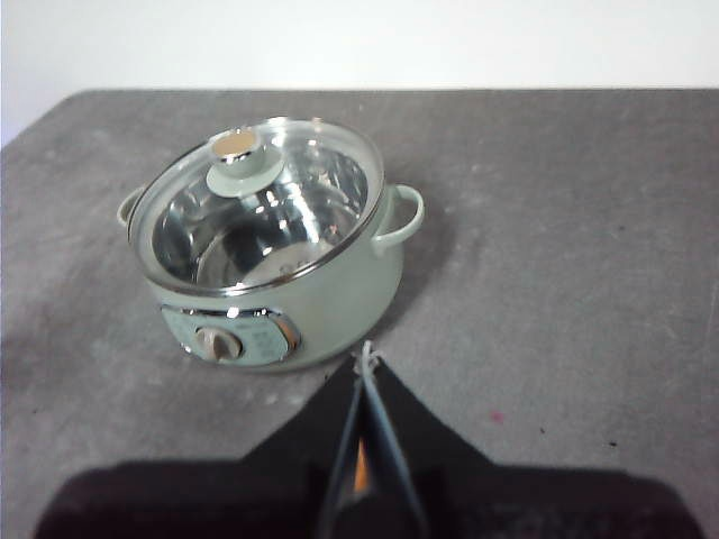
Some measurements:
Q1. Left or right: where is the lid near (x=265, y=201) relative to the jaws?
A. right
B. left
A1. B. left

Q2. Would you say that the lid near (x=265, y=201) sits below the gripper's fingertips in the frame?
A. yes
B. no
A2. B. no

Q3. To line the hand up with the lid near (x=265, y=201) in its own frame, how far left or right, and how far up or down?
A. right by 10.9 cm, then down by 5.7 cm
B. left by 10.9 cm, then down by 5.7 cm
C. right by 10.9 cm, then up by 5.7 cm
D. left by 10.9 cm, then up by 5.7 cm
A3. B. left by 10.9 cm, then down by 5.7 cm

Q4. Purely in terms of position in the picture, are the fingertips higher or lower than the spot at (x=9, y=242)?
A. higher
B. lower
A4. B. lower

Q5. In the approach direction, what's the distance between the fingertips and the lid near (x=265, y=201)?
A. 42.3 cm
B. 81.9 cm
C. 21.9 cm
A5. A. 42.3 cm

